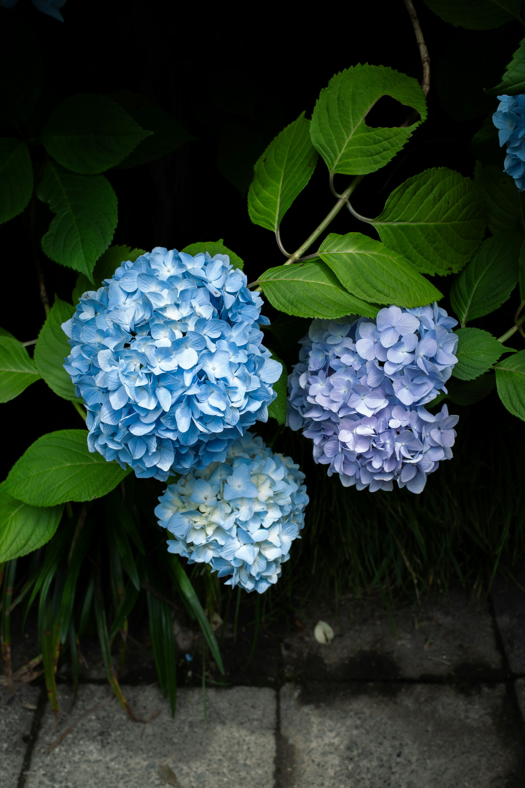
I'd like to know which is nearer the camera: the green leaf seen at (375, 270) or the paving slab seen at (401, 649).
the green leaf
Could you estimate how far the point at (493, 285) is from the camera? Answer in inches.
about 24.1 inches
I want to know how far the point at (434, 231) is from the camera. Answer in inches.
about 23.2 inches
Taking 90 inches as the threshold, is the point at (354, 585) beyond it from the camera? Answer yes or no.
no
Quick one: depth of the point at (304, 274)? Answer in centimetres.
about 57.1 centimetres
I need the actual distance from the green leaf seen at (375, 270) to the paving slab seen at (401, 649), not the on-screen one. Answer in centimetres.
about 56.7 centimetres
